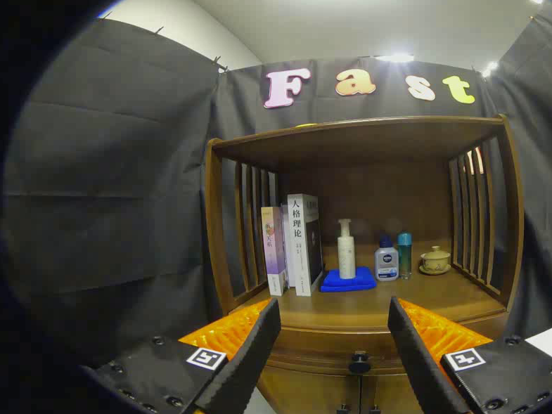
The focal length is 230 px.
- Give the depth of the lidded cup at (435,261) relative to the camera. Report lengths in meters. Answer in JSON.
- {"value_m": 0.469}
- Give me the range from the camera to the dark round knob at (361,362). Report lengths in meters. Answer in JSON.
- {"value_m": 0.284}
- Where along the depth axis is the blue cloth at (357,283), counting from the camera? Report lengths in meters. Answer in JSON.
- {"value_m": 0.494}
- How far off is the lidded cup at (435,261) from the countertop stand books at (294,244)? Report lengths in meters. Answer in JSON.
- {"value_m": 0.367}
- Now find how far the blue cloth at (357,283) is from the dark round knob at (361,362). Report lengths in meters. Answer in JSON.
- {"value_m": 0.238}
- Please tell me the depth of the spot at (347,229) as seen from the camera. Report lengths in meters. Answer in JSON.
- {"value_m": 0.575}
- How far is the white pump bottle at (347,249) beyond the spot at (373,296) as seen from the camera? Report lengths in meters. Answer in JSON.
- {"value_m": 0.121}
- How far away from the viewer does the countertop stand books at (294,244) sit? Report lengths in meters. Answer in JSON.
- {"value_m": 0.523}
